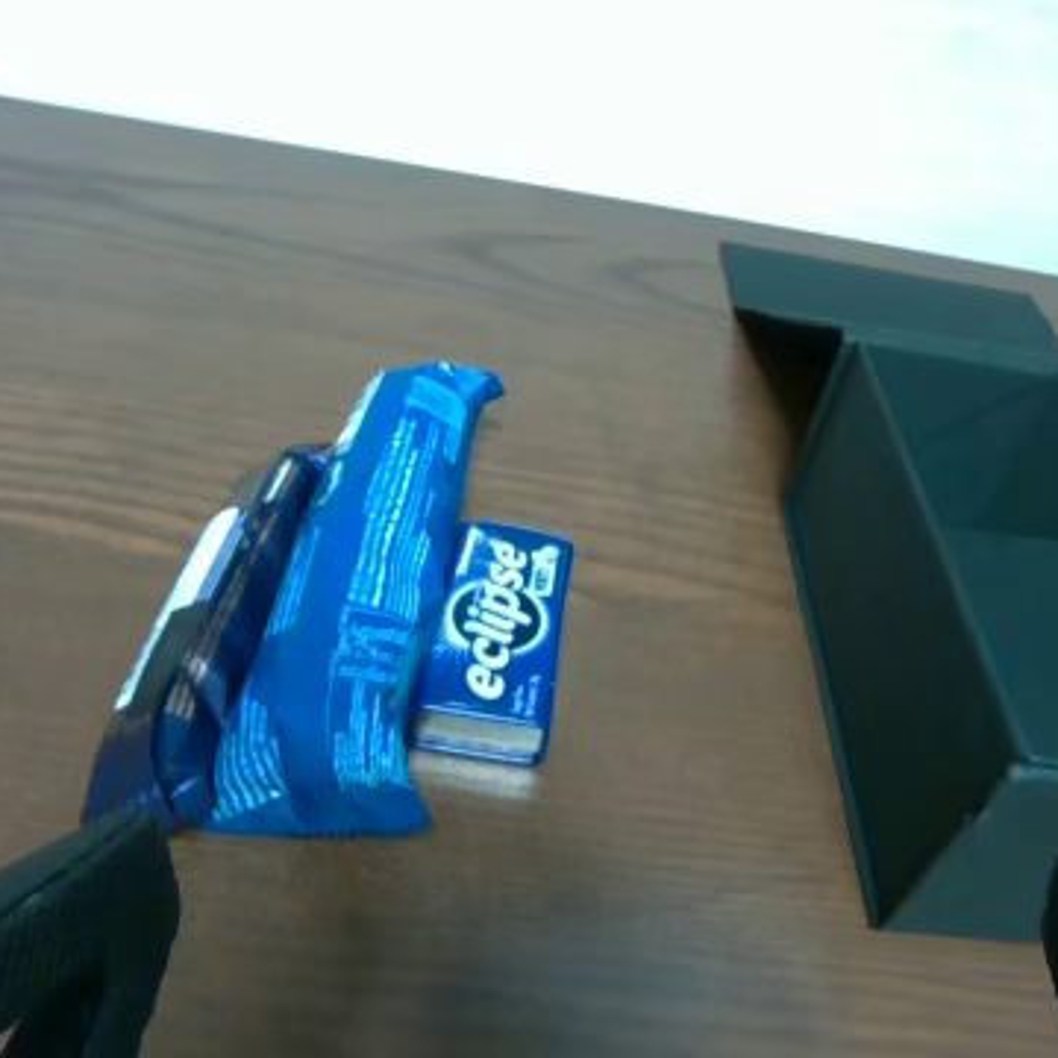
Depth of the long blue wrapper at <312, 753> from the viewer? 23.3 cm
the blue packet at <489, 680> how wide 3.5 cm
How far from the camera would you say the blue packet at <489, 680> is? 27.1 cm
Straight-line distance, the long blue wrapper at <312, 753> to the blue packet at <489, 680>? 5.5 cm
